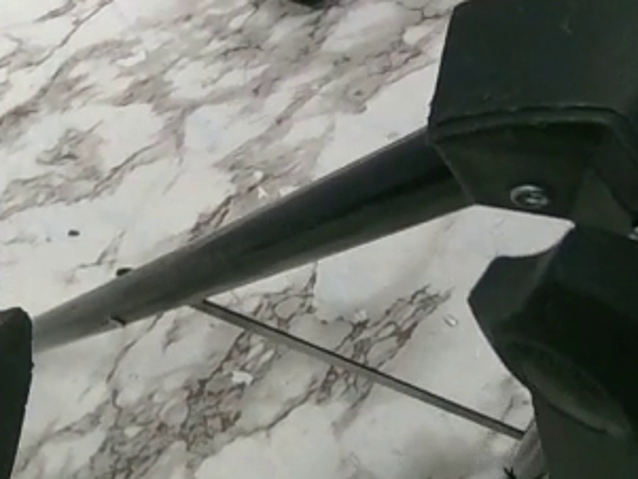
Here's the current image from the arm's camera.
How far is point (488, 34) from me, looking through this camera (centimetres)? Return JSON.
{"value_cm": 10.3}
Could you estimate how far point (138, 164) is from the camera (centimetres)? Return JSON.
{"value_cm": 39.3}
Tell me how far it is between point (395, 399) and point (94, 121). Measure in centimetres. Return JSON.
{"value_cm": 20.1}
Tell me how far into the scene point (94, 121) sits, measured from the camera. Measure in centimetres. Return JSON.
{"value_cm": 40.8}
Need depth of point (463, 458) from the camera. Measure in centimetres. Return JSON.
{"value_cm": 31.7}
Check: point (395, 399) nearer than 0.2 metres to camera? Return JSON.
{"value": false}
